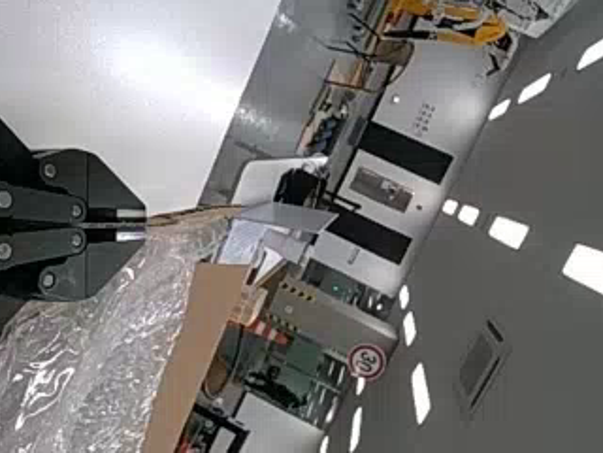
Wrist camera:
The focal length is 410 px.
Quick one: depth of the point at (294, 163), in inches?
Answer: Close to 58.8 in.
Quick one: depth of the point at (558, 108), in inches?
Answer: Close to 212.5 in.
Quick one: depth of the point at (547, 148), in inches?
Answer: Close to 201.9 in.
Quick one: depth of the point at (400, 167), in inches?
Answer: Close to 417.1 in.
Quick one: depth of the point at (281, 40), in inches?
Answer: Close to 114.0 in.
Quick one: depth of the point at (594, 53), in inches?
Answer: Close to 194.2 in.
